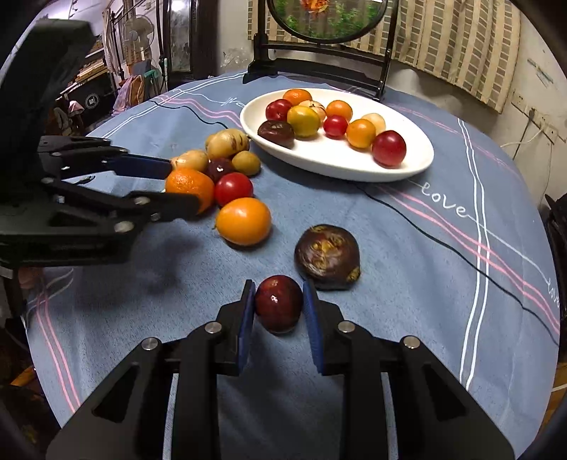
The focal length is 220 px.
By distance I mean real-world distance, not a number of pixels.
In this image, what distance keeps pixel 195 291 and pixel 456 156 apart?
402 millimetres

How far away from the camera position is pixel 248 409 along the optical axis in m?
0.089

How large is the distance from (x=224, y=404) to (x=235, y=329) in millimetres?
62

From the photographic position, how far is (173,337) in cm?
11.3

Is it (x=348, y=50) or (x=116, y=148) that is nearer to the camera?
(x=116, y=148)

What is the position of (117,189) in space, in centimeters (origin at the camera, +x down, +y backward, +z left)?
(-4.8, -19.7, 19.0)

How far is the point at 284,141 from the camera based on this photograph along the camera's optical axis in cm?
21.8

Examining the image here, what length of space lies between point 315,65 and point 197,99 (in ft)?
0.996

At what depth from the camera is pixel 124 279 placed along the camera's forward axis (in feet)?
0.440

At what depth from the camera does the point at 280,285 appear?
11.1 centimetres

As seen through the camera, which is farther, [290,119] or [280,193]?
[290,119]

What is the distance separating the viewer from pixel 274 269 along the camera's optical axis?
0.487ft

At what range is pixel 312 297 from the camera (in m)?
0.099

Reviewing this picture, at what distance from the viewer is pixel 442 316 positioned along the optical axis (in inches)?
4.67

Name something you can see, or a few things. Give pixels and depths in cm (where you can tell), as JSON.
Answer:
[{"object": "white plate", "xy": [407, 166]}, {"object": "black cable", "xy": [442, 243]}, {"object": "brown mangosteen", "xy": [327, 256], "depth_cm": 13.1}, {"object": "small dark red plum", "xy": [278, 304], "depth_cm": 10.5}, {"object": "smooth orange fruit", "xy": [244, 220], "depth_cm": 14.2}]

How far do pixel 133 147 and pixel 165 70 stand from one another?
1.822 meters

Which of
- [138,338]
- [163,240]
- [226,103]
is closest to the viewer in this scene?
[138,338]

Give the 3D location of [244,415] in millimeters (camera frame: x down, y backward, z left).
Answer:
(102, -87, 20)
